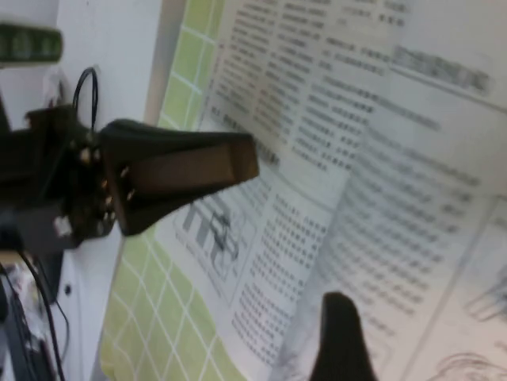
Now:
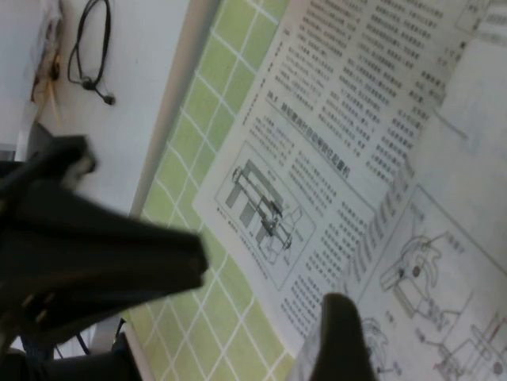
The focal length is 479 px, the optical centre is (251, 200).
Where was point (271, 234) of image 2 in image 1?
[222, 248]
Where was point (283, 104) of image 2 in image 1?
[225, 115]
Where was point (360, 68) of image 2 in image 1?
[281, 57]
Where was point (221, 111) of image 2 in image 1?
hidden
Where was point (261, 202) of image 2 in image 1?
[212, 218]
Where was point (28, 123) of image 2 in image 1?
hidden
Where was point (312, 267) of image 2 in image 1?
[255, 272]
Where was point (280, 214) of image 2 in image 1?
[228, 226]
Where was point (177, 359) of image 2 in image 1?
out of view
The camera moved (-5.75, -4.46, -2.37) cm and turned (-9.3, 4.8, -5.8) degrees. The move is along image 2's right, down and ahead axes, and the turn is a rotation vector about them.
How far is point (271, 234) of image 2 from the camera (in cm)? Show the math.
Same point in image 1: (222, 248)
Lens distortion: small
Corrected for the turn = (222, 248) rotated by (9.3, -4.8, 5.8) degrees = (181, 165)
Disparity in x = 181 − 271 = -90 px
Pixels from centre = 181 − 251 = -70 px
Depth = (focal length × move right − pixels from centre × move ahead) ÷ disparity = (479 × (-5.75) − (-70) × (-2.37)) ÷ (-90) = (-2754.25 − 165.9) ÷ (-90) = -2920.15 ÷ (-90) = 32.4 cm
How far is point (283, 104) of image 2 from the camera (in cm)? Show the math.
Same point in image 1: (225, 115)
Lens distortion: small
Corrected for the turn = (225, 115) rotated by (9.3, -4.8, 5.8) degrees = (196, 26)
Disparity in x = 196 − 283 = -87 px
Pixels from centre = 196 − 251 = -55 px
Depth = (focal length × move right − pixels from centre × move ahead) ÷ disparity = (479 × (-5.75) − (-55) × (-2.37)) ÷ (-87) = (-2754.25 − 130.35) ÷ (-87) = -2884.6 ÷ (-87) = 33.2 cm
